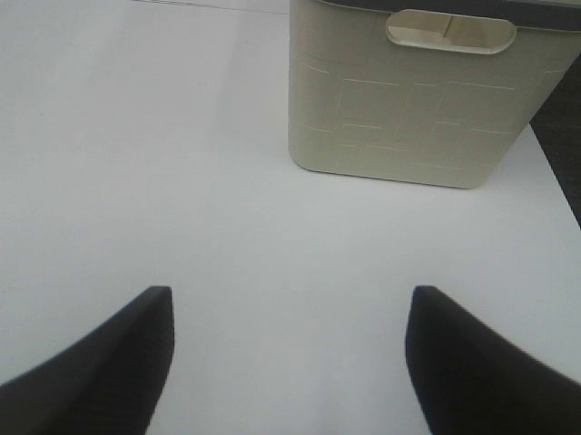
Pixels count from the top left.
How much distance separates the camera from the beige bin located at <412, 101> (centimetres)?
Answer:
38
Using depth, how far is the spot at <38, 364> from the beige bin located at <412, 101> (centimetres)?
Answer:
35
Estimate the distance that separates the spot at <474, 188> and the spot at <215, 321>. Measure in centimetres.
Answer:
30
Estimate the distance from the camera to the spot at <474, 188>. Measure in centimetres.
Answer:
48
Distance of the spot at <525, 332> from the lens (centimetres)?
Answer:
38
